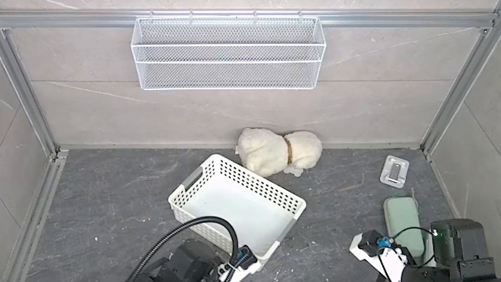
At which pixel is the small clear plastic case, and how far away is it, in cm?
(395, 168), 116.0 cm
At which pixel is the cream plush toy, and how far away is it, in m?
(266, 152), 1.088 m
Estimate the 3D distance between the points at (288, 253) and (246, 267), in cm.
32.7
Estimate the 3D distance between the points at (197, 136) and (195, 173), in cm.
21.0
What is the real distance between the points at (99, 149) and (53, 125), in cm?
15.8
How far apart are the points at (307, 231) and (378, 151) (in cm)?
40.0
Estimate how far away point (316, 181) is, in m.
1.154
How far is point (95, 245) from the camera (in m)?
1.019
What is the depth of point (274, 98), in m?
1.141
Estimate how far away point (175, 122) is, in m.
1.200
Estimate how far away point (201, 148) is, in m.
1.243
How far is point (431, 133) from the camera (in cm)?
122.4
